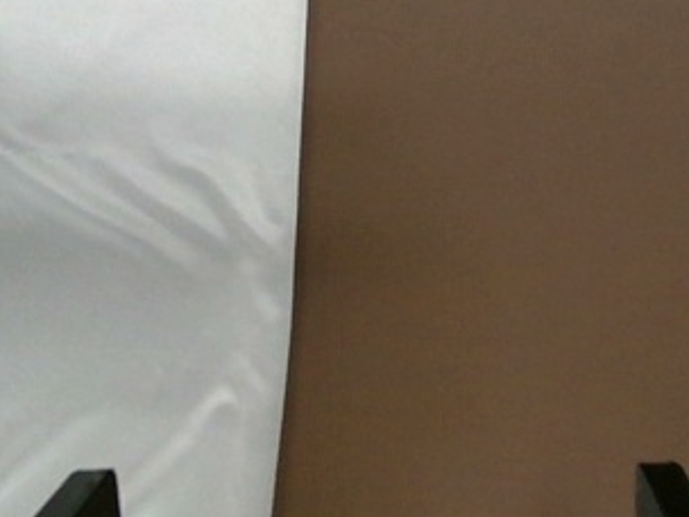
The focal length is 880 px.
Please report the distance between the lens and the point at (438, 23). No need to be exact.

558 mm

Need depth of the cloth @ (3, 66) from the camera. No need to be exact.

588 mm

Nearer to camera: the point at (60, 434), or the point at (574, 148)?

The point at (574, 148)

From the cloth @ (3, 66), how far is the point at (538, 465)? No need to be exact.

459 mm

